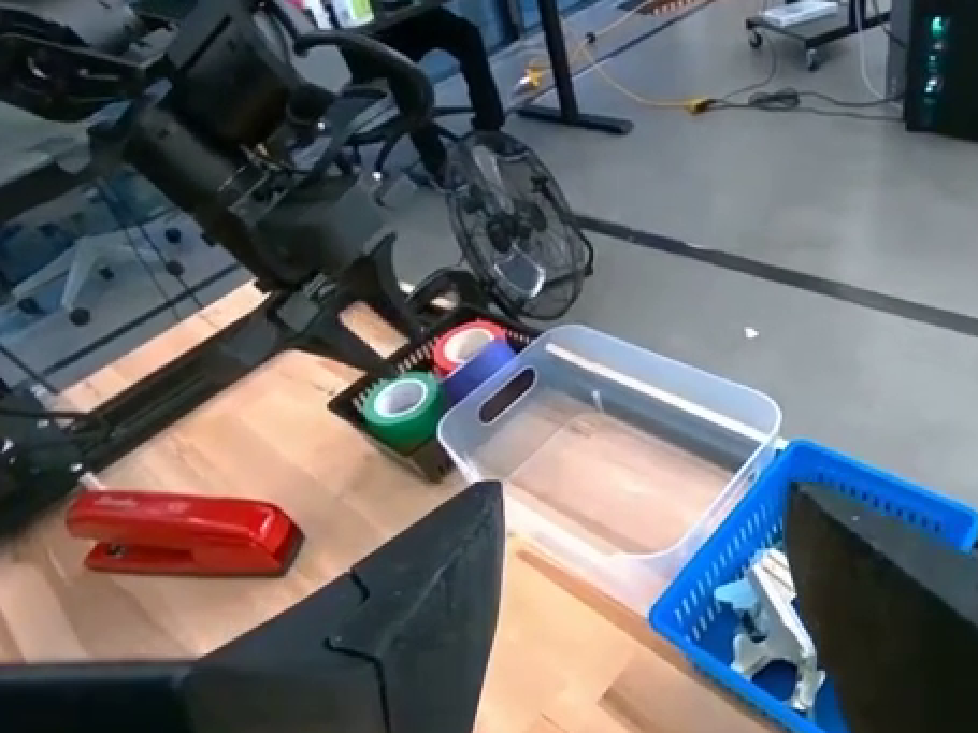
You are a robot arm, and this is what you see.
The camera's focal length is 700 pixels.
1. If this photo were rotated 90 degrees counterclockwise, would the stapler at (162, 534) be above or below the blue roll at (478, 368)?
below
2. Turning the picture 90 degrees clockwise into portrait, which half would hold the stapler, the bottom or top?
top
